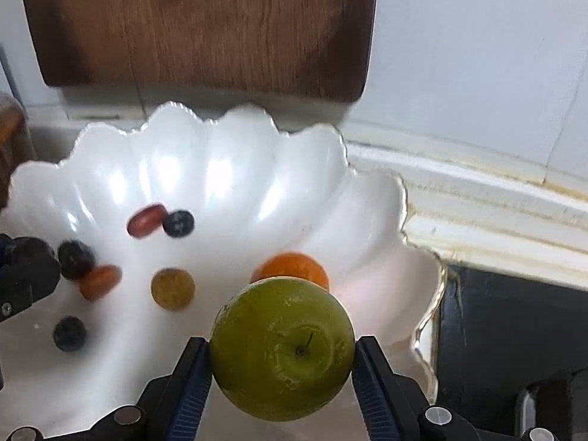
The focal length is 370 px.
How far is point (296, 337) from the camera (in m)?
0.104
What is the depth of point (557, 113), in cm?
19.3
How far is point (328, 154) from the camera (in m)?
0.233
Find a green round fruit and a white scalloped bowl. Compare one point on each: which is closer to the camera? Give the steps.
Green round fruit: pixel (281, 342), depth ≈ 10.2 cm
White scalloped bowl: pixel (264, 192), depth ≈ 26.3 cm
Compare the depths: 10.2 < 26.3
Answer: green round fruit
